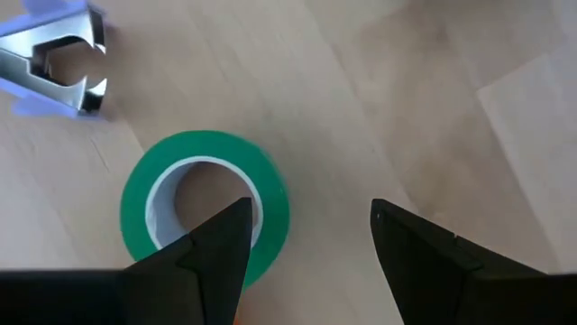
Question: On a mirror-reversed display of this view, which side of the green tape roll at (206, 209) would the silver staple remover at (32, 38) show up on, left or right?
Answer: right

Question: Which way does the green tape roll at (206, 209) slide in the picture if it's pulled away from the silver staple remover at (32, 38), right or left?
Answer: right

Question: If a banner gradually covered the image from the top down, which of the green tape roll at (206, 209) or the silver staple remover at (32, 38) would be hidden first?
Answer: the silver staple remover

